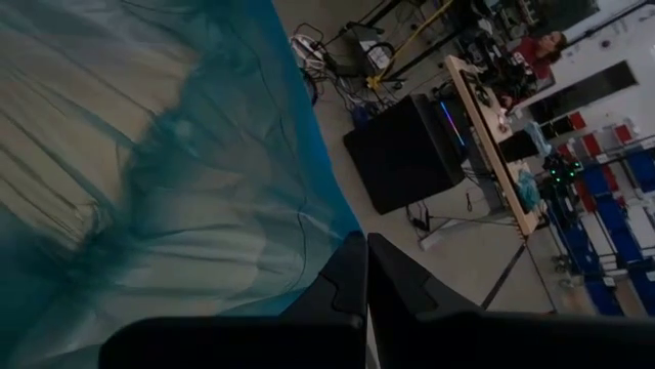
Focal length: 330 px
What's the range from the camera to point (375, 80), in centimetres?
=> 265.6
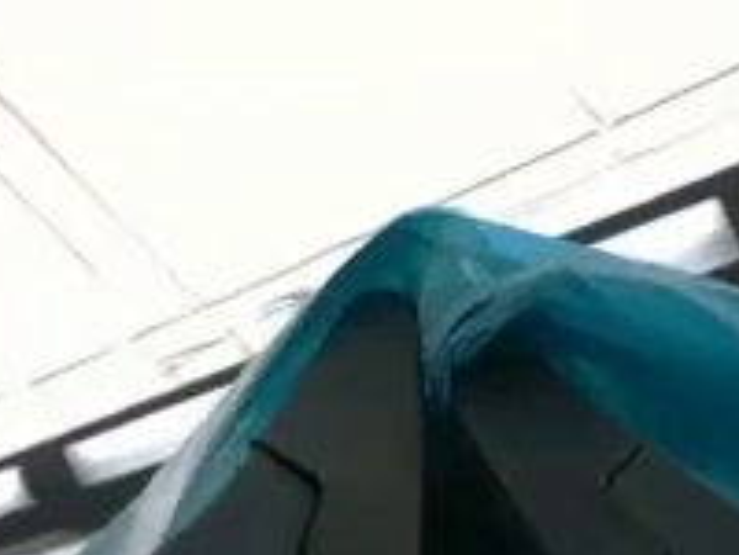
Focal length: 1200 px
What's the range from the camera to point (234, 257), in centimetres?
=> 265.3
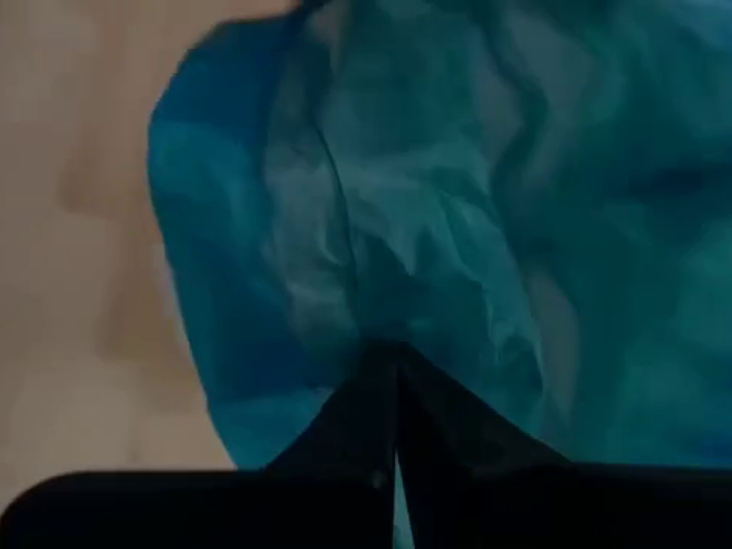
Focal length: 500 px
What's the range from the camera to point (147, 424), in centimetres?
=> 37.8
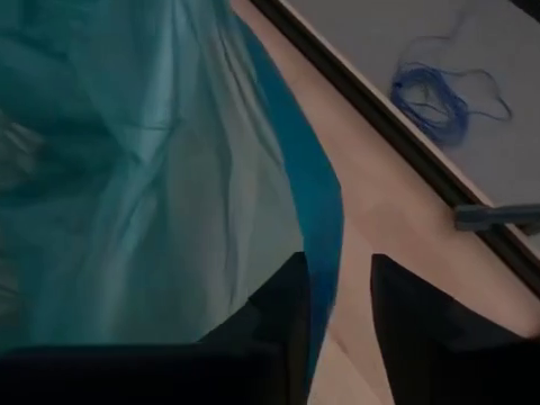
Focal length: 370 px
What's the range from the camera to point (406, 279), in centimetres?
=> 7.9
